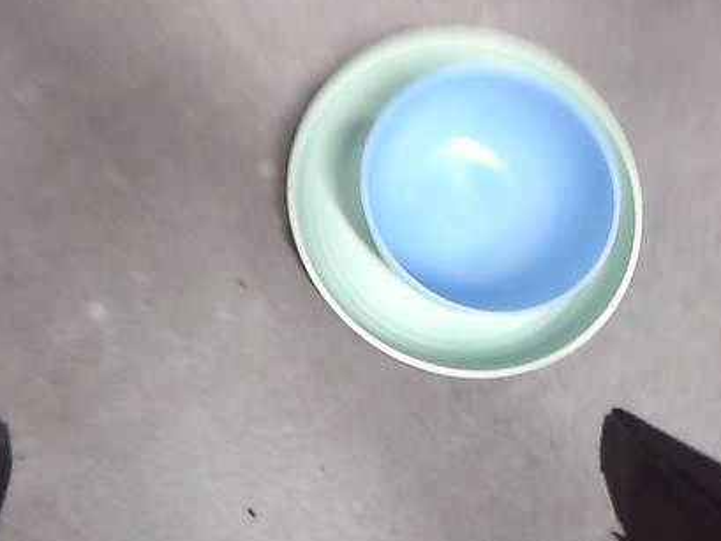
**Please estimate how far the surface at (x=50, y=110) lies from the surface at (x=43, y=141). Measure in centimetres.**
2.0 centimetres.

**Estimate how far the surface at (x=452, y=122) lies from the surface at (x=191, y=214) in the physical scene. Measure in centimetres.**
16.0 centimetres.

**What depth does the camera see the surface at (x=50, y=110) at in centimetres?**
45.7 centimetres.

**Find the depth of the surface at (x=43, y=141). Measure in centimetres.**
45.2 centimetres.

